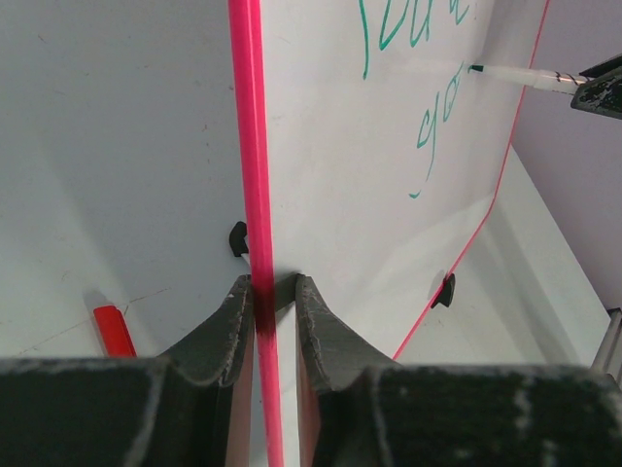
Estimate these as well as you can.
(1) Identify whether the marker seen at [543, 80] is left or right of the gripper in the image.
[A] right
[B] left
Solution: [A]
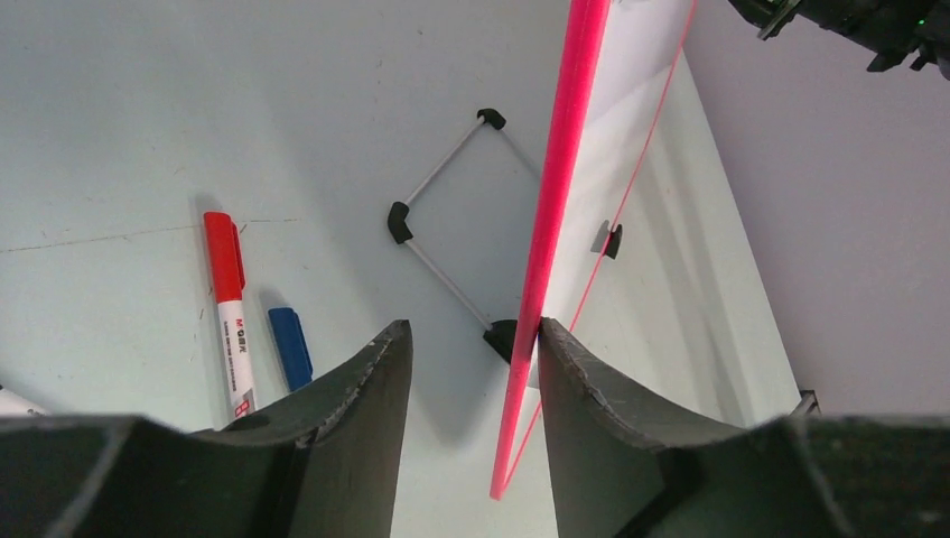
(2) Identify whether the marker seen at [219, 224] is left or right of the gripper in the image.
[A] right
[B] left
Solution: [B]
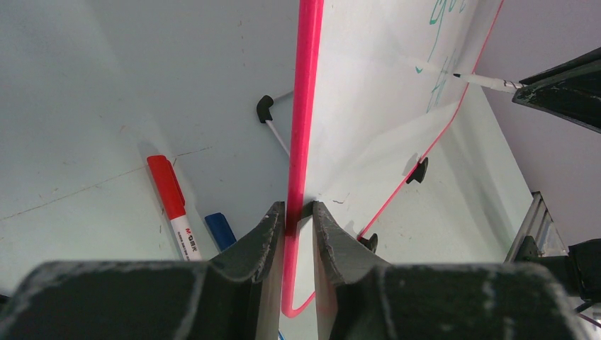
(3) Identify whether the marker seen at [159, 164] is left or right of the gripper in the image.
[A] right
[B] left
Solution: [B]
